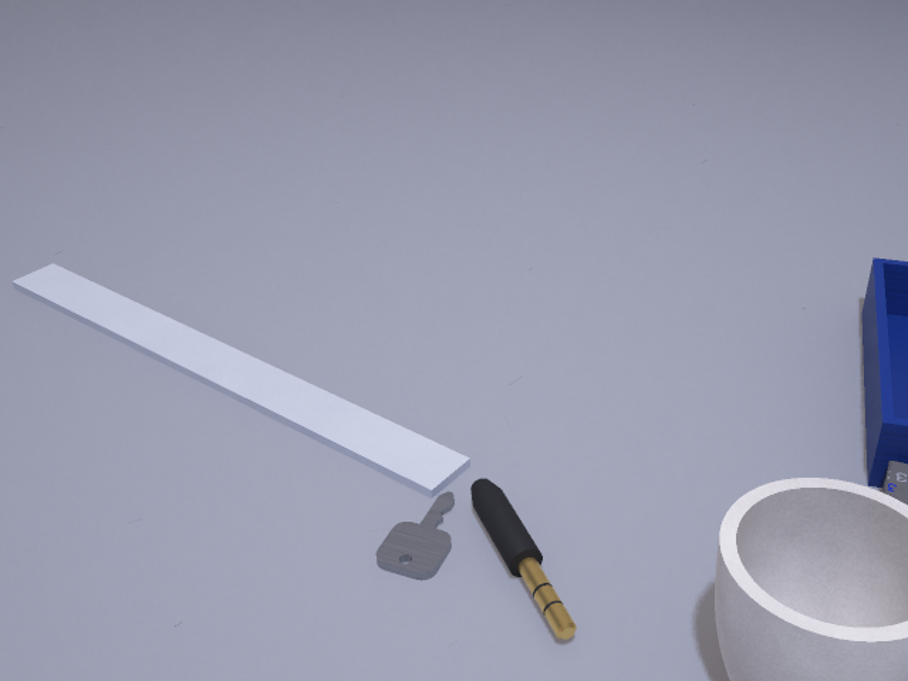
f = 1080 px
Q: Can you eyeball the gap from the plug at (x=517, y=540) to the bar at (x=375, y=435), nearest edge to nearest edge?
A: 1.2 cm
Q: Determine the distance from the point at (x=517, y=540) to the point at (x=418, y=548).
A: 3.2 cm
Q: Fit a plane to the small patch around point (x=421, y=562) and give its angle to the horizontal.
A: 0 deg
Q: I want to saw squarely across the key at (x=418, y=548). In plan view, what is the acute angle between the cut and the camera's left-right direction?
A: 24 deg
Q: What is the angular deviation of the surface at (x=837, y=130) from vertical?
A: 90 deg
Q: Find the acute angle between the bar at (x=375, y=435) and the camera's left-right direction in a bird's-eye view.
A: 38 deg
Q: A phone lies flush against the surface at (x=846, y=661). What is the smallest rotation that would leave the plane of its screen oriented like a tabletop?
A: 88 deg
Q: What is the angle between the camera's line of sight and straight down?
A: 58 deg
